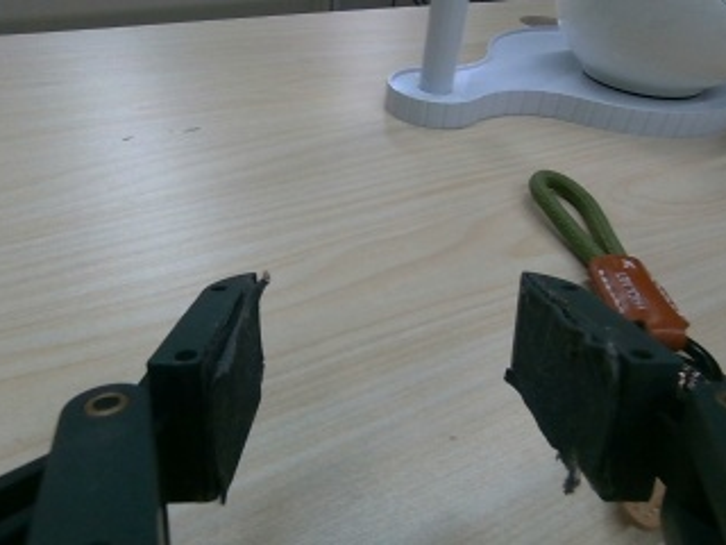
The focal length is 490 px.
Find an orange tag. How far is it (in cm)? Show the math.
Pixel: (627, 289)
Endpoints: (598, 257), (683, 342)
Size in pixels = √((683 − 598)² + (342 − 257)²) = 120 px
Real size ≈ 4.0 cm
Distance = focal length × real size / size in pixels = 490 × 4.0 / 120 = 16.3 cm
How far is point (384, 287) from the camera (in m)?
0.175
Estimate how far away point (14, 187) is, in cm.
21.2
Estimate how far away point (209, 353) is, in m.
0.071
